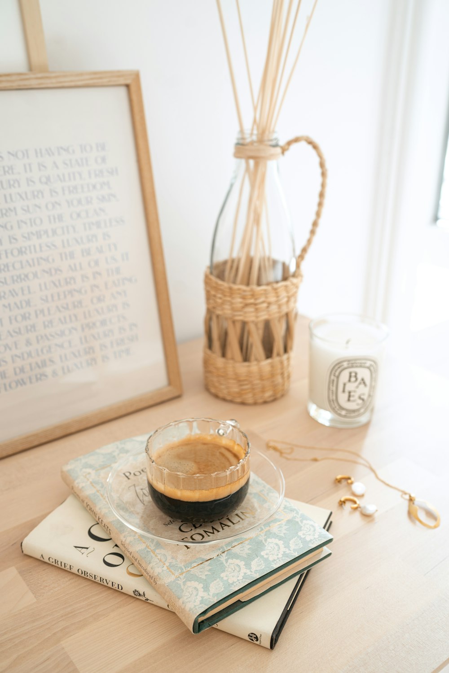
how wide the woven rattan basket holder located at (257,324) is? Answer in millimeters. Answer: 92 millimeters.
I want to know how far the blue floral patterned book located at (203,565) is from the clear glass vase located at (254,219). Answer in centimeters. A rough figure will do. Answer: 35 centimeters.
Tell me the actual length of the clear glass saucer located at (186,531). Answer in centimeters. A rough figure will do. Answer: 14 centimeters.
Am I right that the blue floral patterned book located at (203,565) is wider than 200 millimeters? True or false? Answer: False.
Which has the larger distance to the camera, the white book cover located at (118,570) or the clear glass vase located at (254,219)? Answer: The clear glass vase.
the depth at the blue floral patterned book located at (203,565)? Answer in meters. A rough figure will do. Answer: 0.68 meters.
